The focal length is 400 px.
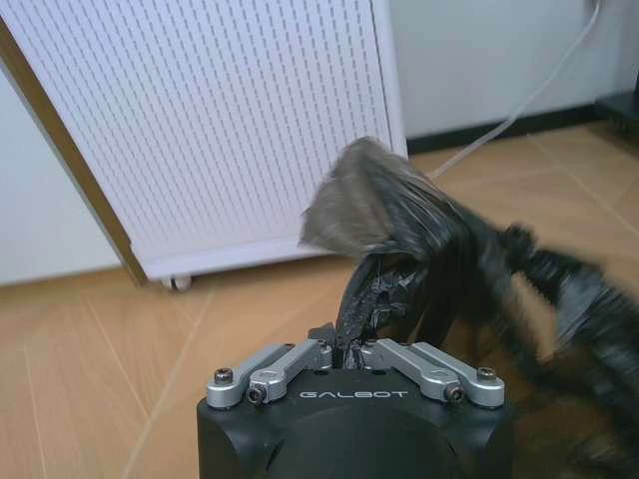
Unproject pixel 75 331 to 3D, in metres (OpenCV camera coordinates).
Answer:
(-0.500, 0.176, 0.802)

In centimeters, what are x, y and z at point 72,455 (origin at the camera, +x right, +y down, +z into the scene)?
(-35.1, 29.9, 55.7)

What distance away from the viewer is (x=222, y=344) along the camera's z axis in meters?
0.676

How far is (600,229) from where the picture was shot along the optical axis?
703 mm

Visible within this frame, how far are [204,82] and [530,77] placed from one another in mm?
882

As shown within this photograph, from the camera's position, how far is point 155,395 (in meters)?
0.613

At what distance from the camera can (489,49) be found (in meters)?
1.010

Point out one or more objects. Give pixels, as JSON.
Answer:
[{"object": "liner", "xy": [418, 248]}]

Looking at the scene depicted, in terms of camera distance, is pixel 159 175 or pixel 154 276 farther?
pixel 154 276

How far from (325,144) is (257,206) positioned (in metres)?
0.172

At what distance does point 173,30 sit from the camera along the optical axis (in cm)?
55.8

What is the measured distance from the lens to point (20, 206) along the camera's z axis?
0.795 meters

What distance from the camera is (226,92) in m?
0.602

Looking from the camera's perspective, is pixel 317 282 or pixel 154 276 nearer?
pixel 317 282

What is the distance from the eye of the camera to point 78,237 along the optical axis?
32.71 inches

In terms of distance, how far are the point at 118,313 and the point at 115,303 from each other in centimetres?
4.5

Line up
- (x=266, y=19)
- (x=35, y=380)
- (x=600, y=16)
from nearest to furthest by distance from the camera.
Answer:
(x=266, y=19) → (x=35, y=380) → (x=600, y=16)

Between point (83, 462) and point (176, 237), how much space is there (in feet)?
1.293
